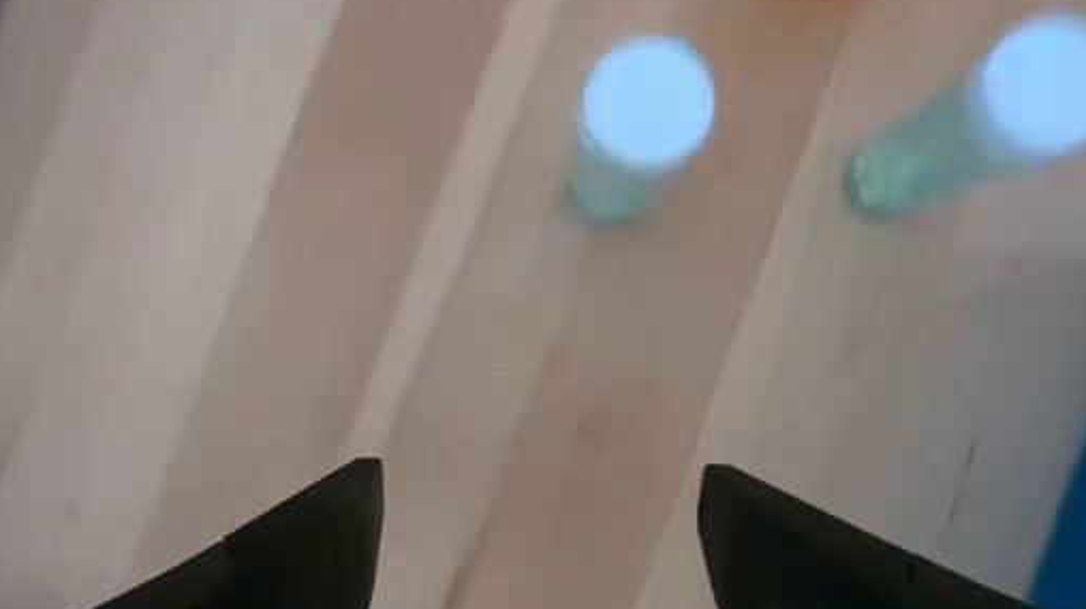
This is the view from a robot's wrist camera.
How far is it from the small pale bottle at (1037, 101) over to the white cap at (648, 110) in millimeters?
Around 74 mm
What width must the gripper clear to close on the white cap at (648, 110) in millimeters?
Around 25 mm
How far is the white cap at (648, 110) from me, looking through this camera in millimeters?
Around 132 mm
